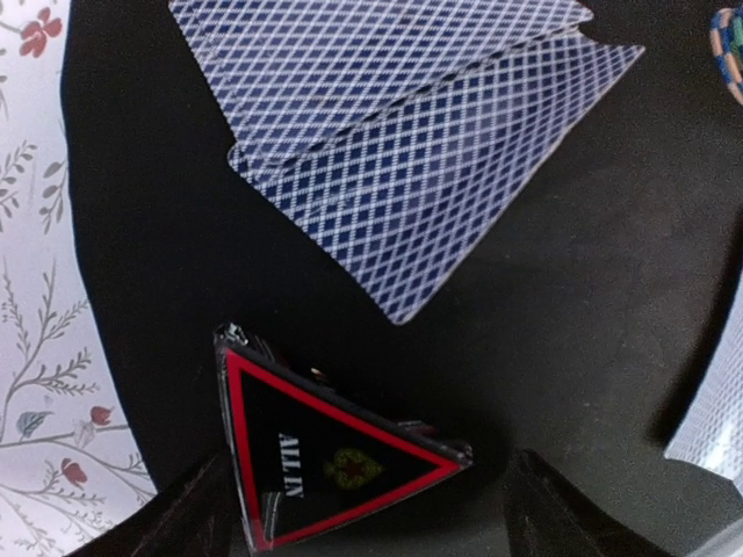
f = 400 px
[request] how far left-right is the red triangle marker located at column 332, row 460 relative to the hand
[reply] 0.3 in to the left.
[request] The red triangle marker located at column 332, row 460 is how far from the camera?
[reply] 3.3 in.
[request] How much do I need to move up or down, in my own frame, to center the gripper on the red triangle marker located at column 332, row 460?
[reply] 0.5 in up.
